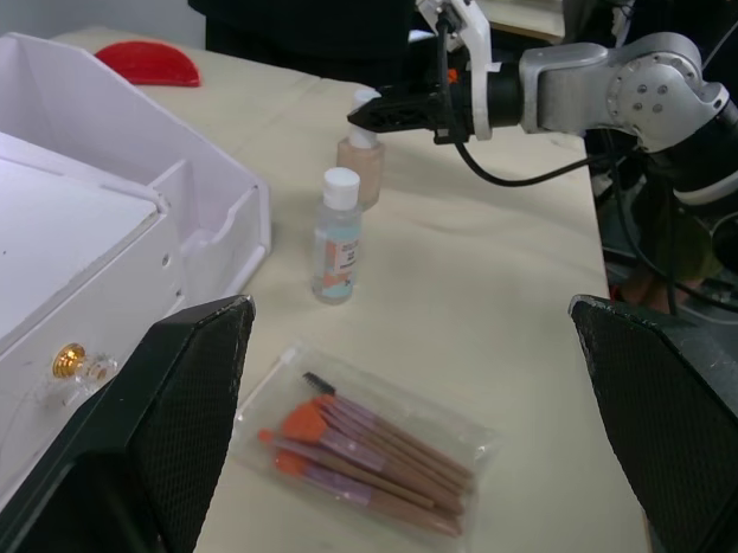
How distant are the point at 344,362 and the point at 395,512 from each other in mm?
104

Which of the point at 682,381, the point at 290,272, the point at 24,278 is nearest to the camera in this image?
the point at 682,381

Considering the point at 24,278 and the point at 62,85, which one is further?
the point at 62,85

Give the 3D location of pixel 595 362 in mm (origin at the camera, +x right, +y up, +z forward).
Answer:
(46, -17, 93)

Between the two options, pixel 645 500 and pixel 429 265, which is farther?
pixel 429 265

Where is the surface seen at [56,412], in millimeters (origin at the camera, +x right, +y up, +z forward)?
(-126, -55, 185)

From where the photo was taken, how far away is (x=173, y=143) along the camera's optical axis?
0.334 metres

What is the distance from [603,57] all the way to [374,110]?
169mm

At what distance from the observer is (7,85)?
1.028 feet

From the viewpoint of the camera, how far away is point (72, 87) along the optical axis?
32.8 cm

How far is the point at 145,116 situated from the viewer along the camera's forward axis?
327 millimetres

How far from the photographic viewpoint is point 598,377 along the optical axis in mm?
91

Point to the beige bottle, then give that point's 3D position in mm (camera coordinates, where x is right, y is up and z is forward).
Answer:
(360, 156), at (-7, 106, 410)

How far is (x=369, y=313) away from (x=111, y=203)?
0.641 ft

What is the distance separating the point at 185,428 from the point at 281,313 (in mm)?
289

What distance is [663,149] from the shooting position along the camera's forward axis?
31.9 cm

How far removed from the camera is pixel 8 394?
164 mm

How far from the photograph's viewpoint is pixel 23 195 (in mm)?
225
